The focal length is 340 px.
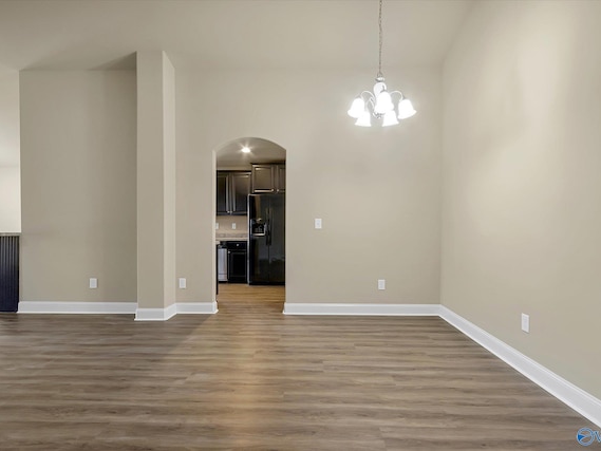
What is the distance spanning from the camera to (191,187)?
4234 millimetres

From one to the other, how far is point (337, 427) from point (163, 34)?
405 centimetres

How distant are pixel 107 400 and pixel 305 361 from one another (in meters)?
1.36

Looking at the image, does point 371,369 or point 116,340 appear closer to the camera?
point 371,369

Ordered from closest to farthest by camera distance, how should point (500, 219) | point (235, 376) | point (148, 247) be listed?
point (235, 376) → point (500, 219) → point (148, 247)

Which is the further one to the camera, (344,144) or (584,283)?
(344,144)

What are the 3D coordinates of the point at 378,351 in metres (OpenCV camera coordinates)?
(0.67, 1.08, 2.89)

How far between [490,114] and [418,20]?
1.37 meters

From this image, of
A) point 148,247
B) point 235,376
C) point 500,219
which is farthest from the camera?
point 148,247

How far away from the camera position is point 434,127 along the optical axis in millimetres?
4104

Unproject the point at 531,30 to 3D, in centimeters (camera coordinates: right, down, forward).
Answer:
(168, -142, 242)

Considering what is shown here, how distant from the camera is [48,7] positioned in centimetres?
338

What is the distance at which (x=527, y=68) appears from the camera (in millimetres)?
2465

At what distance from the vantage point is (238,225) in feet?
24.4

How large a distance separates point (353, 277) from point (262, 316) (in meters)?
1.21

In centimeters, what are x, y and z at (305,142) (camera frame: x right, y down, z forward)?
(7, -104, 418)

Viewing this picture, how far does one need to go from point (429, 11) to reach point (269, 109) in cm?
201

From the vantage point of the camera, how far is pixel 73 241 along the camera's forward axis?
4.25m

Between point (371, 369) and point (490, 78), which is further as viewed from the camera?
point (490, 78)

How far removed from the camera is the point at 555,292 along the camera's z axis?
217cm

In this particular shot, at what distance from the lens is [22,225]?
4.22 m

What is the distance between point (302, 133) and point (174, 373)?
2.96 m

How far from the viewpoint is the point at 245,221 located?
745cm
